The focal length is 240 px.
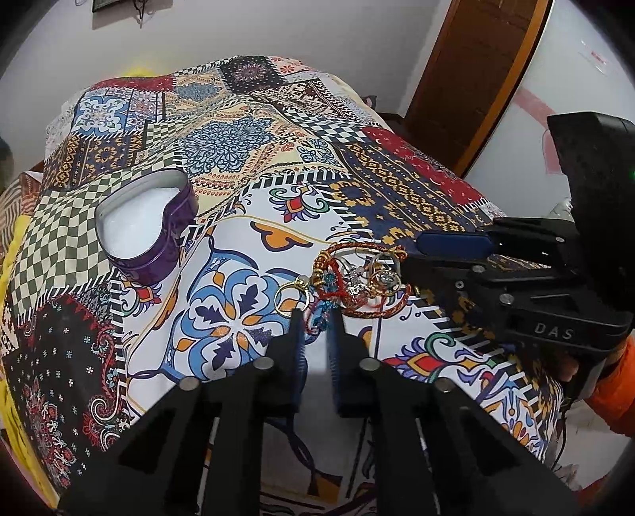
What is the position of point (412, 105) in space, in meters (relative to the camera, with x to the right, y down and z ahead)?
(0.829, -1.321, 1.730)

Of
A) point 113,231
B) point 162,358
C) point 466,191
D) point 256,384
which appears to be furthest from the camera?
point 466,191

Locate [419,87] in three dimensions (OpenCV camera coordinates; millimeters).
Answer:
(861, -1437, 1587)

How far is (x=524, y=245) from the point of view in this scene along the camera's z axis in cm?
12.2

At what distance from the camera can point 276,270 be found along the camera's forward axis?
144 mm

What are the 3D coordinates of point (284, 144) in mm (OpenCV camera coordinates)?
(-35, -116, 233)

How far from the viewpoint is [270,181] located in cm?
19.7

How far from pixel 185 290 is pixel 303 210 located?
0.100 m

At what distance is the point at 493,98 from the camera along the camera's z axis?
3.454 ft

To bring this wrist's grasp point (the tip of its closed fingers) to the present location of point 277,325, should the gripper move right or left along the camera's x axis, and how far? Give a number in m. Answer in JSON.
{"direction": "left", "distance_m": 0.021}

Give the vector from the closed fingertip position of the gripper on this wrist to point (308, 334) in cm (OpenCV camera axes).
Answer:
(-0.5, 0.5, -1.0)

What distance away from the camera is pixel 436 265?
0.124m

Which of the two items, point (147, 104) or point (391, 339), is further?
point (147, 104)

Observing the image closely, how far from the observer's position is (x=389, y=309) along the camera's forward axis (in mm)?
132

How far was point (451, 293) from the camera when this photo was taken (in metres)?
0.119

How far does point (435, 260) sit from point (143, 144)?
44.5cm

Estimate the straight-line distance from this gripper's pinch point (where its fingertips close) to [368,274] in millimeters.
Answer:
43

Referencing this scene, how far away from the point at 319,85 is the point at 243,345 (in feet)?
2.095

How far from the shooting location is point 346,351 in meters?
0.090

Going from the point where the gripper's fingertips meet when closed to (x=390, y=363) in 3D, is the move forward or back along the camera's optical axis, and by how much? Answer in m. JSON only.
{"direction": "back", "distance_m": 0.026}

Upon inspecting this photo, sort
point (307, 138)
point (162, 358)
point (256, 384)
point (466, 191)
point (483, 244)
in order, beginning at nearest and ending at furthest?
point (256, 384) → point (162, 358) → point (483, 244) → point (307, 138) → point (466, 191)

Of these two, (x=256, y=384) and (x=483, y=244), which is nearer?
(x=256, y=384)

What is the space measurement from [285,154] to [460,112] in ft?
6.009

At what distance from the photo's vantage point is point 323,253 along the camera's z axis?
15.6 centimetres

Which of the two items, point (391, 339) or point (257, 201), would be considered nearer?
point (391, 339)

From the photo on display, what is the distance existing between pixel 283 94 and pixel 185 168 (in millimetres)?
398

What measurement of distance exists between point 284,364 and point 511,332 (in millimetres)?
91
